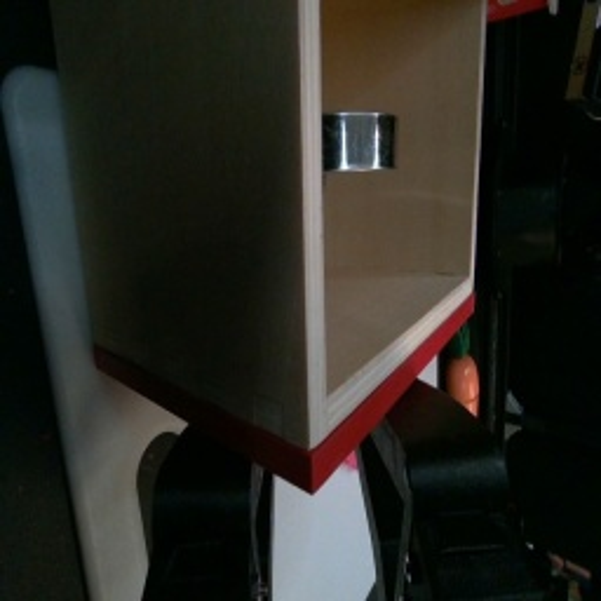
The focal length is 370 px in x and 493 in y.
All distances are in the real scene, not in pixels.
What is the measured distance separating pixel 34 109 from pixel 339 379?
0.094 meters

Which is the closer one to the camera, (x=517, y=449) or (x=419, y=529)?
(x=419, y=529)

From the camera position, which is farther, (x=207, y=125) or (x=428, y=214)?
(x=428, y=214)

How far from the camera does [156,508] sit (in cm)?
7.0

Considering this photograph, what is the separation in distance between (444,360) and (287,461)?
1.167ft

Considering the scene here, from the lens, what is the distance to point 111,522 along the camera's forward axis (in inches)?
4.75

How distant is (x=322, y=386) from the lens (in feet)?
0.219

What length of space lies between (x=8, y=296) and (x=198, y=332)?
0.203ft

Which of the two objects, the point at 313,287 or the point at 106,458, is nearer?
the point at 313,287

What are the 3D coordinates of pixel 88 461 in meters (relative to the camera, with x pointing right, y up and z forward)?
(-0.066, -0.037, 0.113)

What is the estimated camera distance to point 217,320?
75mm

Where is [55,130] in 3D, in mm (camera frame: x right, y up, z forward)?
(-67, 35, 98)

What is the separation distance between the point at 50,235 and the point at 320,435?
85mm

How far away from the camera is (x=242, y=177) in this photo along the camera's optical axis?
6.5cm

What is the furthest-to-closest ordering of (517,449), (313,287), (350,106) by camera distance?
(517,449) > (350,106) > (313,287)

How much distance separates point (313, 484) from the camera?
67mm

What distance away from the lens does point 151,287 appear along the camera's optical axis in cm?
8.7

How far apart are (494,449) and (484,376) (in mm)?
542

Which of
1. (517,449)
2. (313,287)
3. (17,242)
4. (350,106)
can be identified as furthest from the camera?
(517,449)

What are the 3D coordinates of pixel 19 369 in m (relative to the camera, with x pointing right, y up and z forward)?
(-0.080, -0.015, 0.103)

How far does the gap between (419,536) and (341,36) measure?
0.129m

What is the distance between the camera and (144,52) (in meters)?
0.075

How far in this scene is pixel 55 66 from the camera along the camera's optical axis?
100mm
